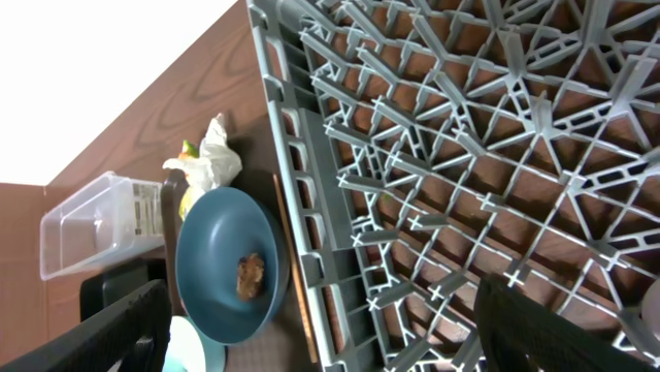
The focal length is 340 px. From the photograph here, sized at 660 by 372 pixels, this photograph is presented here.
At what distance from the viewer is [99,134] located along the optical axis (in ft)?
2.61

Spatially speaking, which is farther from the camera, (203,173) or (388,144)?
(203,173)

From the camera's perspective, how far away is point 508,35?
0.24 m

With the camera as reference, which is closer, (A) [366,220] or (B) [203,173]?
(A) [366,220]

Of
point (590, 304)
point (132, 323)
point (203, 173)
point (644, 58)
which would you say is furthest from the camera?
point (203, 173)

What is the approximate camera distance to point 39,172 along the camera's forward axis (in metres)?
0.90

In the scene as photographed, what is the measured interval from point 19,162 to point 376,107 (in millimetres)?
958

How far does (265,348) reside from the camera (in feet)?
1.45

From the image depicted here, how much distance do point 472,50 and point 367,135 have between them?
5.23 inches

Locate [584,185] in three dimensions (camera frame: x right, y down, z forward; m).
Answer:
(0.203, 0.001, 0.262)

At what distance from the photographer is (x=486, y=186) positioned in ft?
1.01

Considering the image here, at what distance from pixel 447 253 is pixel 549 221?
91mm

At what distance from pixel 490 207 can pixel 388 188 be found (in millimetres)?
103

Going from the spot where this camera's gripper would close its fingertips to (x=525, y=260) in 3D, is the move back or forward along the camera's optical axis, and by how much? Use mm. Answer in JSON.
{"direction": "forward", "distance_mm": 188}

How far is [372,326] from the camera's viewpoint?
0.07 meters

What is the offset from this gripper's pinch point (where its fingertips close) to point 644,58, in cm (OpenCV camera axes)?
(19.7, -11.3, 11.2)

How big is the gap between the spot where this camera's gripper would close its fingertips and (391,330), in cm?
28.7

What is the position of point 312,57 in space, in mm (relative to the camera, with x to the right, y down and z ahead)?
(-18, -163, 430)

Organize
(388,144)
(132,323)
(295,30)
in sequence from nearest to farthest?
1. (132,323)
2. (388,144)
3. (295,30)

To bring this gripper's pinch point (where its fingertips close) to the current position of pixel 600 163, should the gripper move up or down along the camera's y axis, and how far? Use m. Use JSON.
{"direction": "up", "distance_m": 0.051}

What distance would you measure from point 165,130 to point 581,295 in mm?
658

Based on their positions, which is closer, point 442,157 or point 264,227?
point 442,157

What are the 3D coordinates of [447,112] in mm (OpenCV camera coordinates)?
(118, -71, 329)

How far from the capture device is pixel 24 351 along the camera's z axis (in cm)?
82.9

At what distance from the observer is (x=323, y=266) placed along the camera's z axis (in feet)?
1.04

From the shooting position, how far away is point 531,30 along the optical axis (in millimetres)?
289

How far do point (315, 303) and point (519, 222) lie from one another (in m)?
0.19
